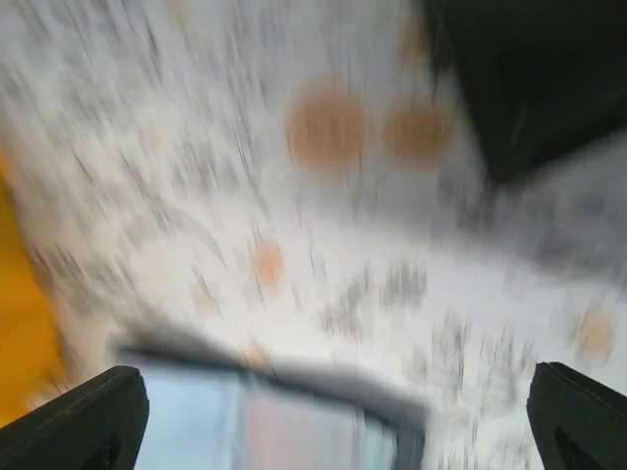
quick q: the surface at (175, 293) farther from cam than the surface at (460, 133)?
Yep
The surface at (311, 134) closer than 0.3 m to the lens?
Yep
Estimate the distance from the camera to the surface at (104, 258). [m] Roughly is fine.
0.23
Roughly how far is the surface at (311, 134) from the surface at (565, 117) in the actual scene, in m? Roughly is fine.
0.10
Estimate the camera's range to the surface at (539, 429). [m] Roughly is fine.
0.09
